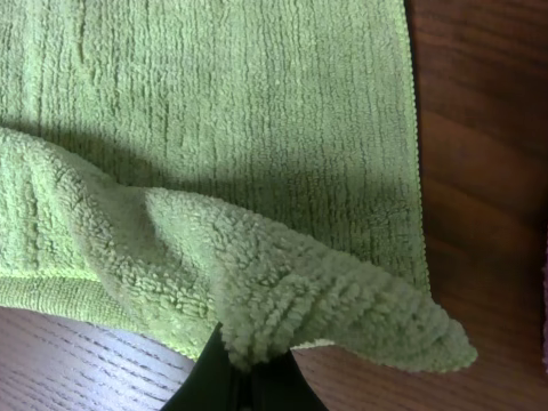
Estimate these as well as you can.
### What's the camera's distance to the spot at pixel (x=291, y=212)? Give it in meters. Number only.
0.146

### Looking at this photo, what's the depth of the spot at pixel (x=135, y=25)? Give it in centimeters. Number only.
15.9

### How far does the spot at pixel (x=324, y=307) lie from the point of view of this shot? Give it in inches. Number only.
3.2

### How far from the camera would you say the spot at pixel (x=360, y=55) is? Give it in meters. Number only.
0.155

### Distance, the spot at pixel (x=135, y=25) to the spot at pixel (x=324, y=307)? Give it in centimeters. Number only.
14.7

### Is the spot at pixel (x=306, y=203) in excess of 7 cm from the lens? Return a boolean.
true

